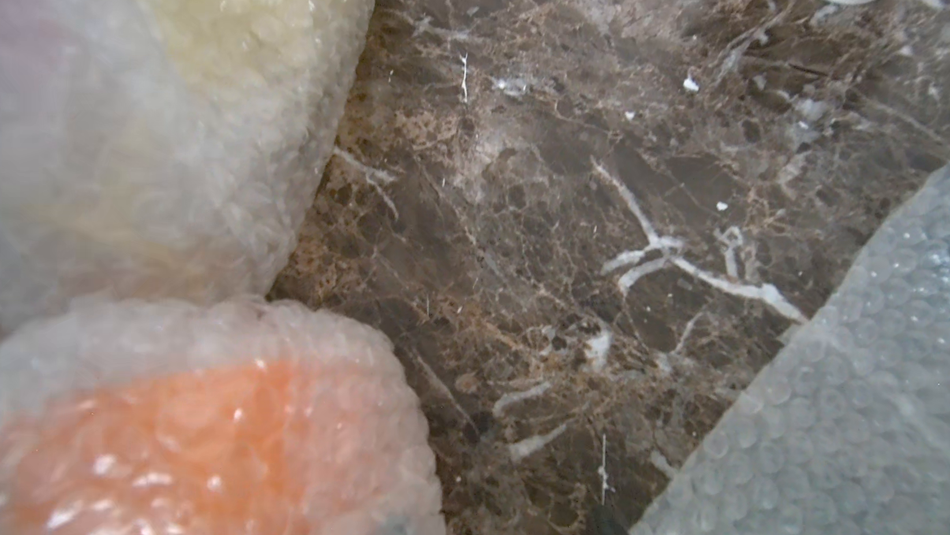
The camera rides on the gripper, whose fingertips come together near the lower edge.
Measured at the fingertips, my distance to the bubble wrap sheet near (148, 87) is 14 centimetres.
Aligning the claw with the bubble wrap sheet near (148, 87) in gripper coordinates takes 9 centimetres left and 9 centimetres up.
